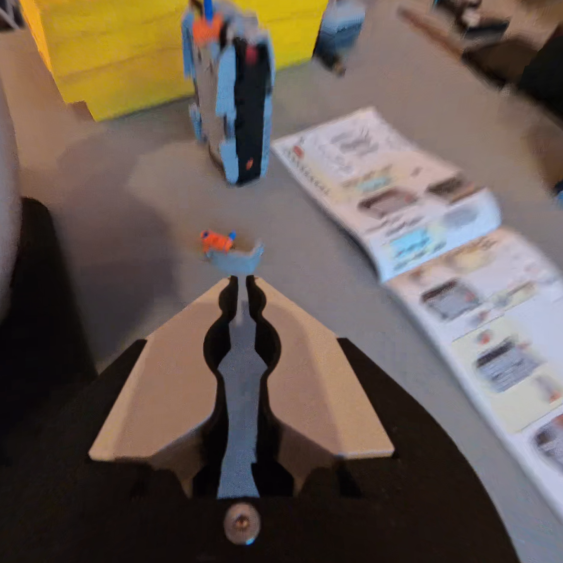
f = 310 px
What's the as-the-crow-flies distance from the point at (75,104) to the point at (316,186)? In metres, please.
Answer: Just about 0.275 metres.
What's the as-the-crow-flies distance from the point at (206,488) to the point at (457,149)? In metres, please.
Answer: Just about 0.379 metres.
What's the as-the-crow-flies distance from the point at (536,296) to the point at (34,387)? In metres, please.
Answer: Just about 0.354 metres.
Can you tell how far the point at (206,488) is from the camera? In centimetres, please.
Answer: The point at (206,488) sits about 16.8 centimetres away.
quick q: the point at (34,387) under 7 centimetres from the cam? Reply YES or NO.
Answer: NO
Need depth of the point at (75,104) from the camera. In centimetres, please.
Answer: Roughly 32.7 centimetres from the viewpoint.
